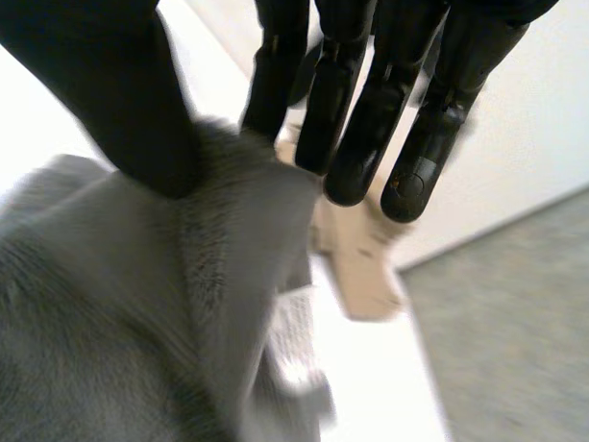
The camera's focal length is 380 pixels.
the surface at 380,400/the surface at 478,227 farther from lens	the surface at 478,227
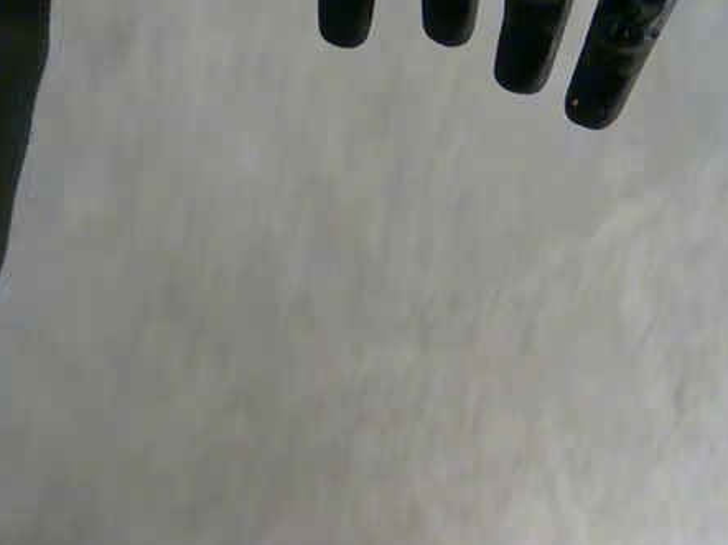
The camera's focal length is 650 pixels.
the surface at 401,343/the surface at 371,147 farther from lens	the surface at 401,343
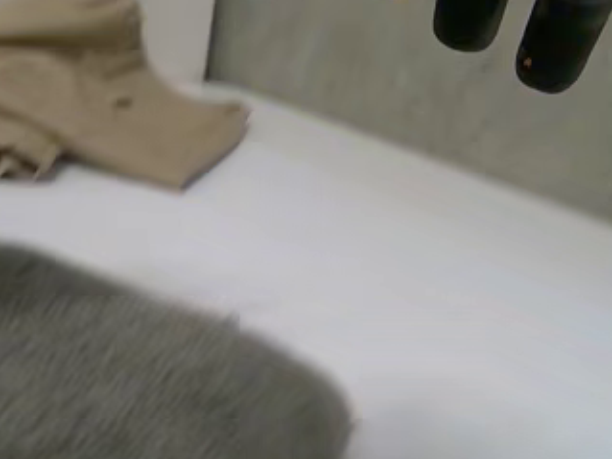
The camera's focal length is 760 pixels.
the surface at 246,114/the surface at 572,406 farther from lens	the surface at 246,114
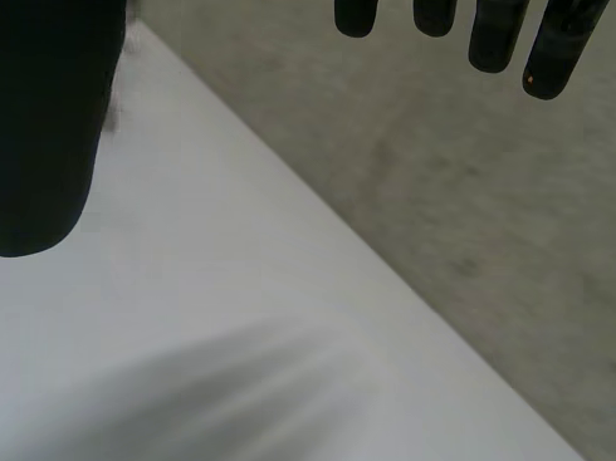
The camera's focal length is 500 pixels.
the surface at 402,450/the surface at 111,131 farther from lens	the surface at 111,131
